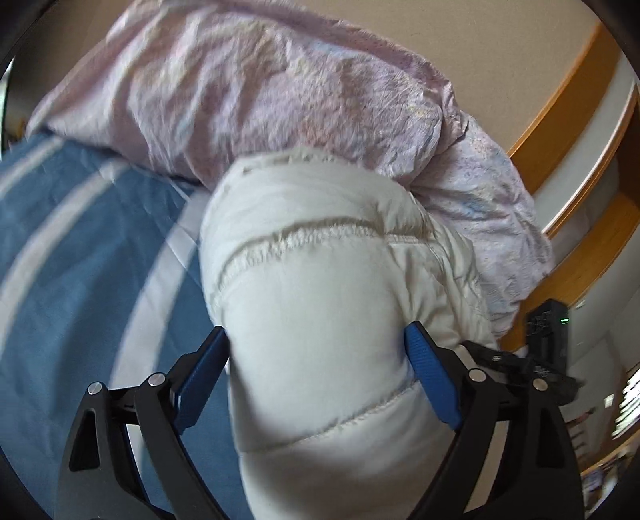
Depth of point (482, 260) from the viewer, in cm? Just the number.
40.7
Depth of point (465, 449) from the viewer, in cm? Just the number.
4.0
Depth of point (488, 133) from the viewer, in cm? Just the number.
39.0
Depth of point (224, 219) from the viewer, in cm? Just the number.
15.1
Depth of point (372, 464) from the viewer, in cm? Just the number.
7.9
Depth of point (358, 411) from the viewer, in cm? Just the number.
8.9
